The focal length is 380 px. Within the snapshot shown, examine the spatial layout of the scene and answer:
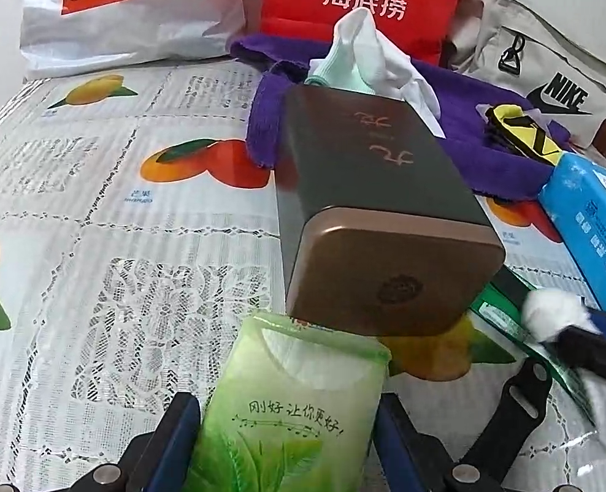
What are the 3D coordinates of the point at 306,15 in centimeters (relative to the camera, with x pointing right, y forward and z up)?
(0.8, 38.5, 27.5)

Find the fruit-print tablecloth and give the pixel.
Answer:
[46,278]

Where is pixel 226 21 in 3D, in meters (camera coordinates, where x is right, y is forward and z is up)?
(-0.079, 0.359, 0.253)

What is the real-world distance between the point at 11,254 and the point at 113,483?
15.6 cm

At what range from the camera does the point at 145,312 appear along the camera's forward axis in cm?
15.0

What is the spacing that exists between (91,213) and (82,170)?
48 millimetres

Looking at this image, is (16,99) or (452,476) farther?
(16,99)

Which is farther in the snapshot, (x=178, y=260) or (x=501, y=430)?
(x=178, y=260)

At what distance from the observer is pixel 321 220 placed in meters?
0.12

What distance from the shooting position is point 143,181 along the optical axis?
0.21 metres

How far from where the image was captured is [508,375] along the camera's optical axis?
6.32 inches

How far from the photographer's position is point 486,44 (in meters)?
0.42

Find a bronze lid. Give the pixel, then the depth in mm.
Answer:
(384, 223), 123 mm

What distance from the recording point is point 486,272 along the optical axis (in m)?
0.14

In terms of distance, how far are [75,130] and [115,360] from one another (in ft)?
0.68

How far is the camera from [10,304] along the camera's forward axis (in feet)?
0.45

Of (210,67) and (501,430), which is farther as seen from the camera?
(210,67)

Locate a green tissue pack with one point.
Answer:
[292, 431]

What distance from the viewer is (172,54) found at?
343mm

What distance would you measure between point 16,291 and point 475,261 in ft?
0.67
